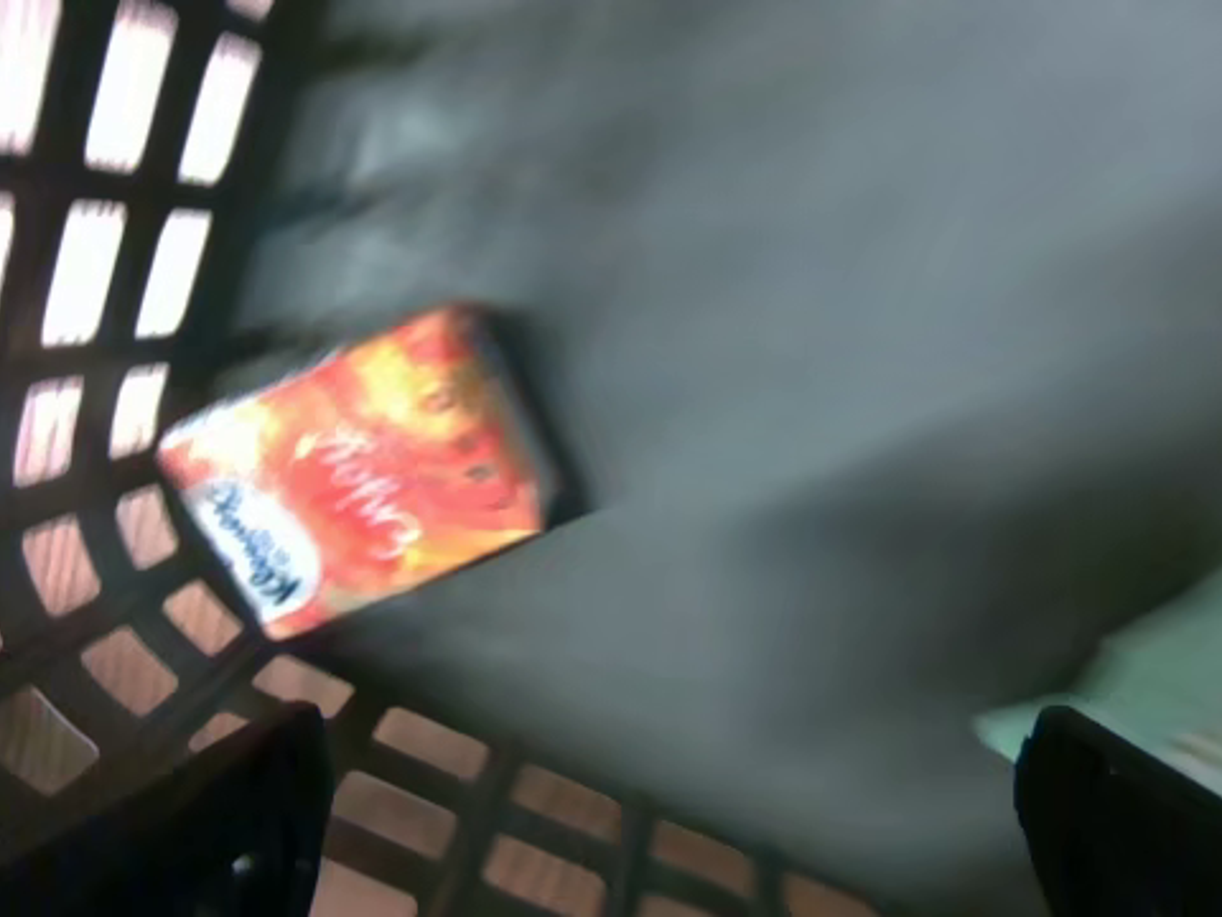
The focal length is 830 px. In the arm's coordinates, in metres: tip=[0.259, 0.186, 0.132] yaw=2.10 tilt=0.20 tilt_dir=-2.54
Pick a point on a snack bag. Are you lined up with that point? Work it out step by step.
Snack bag: at (360, 482)
Going straight down, the gripper lands at: (670, 480)
Error right in the image: about -0.068 m
Error up in the image: about 0.005 m
Image right, in the arm's axes = (cos(yaw), sin(yaw)) = (cos(2.10), sin(2.10)) = (-0.505, 0.863)
Image up, in the arm's axes = (-sin(yaw), cos(yaw)) = (-0.863, -0.505)
Move = error right * image right + error up * image up = -0.068 * (-0.505, 0.863) + 0.005 * (-0.863, -0.505) = (0.030, -0.061) m
Target = tip + move = (0.259, 0.186) + (0.030, -0.061) = (0.289, 0.125) m
Length of the move = sqrt(0.030^2 + (-0.061)^2) = 0.068 m
Lined up (within 0.02 m)? 0.068 >= 0.02, so no
